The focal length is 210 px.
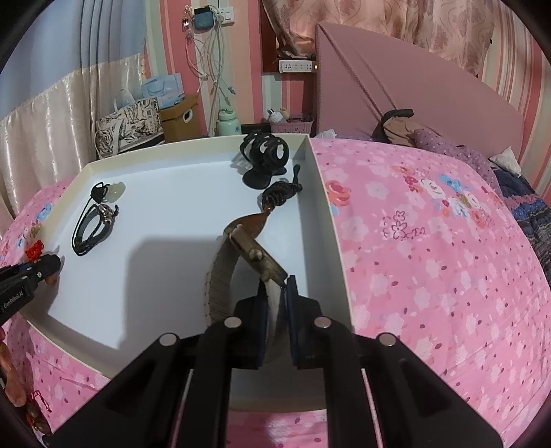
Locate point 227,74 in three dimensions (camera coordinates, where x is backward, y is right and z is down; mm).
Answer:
(-758, -217, -676)

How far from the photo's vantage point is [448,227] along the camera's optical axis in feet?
0.519

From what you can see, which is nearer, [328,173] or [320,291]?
[320,291]

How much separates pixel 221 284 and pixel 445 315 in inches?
6.38

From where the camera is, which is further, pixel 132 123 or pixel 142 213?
pixel 132 123

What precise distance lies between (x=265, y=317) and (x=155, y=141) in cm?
73.0

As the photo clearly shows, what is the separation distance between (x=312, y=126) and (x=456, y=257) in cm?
87.3

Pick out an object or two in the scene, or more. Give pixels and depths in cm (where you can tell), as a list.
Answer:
- wristwatch (241, 258)
- brown knotted cord pendant (279, 195)
- pink headboard (413, 90): 69.5 cm
- cardboard box (179, 117): 68.8 cm
- pink floral bedspread (430, 258): 14.1 cm

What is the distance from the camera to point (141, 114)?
0.506m

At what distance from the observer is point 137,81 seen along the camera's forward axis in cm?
68.3

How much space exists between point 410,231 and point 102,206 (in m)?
0.309

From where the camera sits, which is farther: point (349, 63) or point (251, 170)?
point (349, 63)

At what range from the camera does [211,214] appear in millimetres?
186

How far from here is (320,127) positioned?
833mm

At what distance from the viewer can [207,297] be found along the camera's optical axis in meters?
0.111

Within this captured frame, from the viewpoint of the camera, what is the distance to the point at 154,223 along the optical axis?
0.593 feet

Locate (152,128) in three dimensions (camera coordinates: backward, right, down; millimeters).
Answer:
(-563, -408, -324)

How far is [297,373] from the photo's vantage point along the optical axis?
101 mm
